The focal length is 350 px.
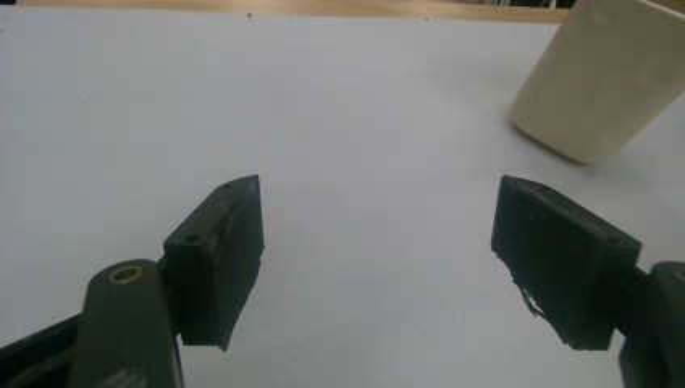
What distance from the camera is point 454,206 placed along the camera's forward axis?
21.9 cm

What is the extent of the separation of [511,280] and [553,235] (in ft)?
0.408

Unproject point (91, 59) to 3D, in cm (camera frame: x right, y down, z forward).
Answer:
(-18.2, -9.8, 25.2)

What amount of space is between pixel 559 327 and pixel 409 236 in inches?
4.78

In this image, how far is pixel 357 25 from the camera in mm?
362

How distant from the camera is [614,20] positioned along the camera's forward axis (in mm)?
206

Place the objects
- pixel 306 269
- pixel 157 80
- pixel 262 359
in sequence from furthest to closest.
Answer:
pixel 157 80 > pixel 306 269 > pixel 262 359

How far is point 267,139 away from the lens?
0.229 m

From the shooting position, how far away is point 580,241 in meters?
0.071

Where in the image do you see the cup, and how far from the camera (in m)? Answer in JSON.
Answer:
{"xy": [603, 76], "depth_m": 0.223}

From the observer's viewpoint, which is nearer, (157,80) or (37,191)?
(37,191)

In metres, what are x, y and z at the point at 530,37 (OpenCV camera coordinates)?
(0.231, -0.192, 0.428)

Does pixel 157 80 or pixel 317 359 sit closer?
pixel 317 359

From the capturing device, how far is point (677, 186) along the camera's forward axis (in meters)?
0.278

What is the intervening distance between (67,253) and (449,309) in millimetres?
181

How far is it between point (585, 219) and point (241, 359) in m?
0.130

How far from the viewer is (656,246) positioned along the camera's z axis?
22.8 centimetres

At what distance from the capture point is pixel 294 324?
15.4 cm
